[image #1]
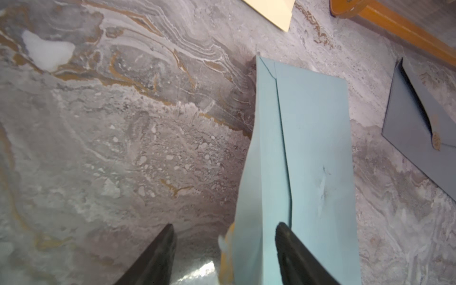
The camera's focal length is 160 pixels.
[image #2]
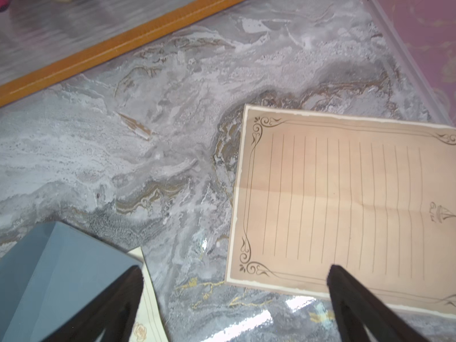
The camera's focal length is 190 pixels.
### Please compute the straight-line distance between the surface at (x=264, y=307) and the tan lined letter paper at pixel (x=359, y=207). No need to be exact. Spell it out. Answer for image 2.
fourteen centimetres

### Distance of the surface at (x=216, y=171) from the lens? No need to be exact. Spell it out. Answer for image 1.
eleven centimetres

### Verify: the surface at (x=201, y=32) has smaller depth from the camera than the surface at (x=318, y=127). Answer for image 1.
yep

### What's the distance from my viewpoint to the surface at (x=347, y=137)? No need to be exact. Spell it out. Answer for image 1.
seventeen centimetres

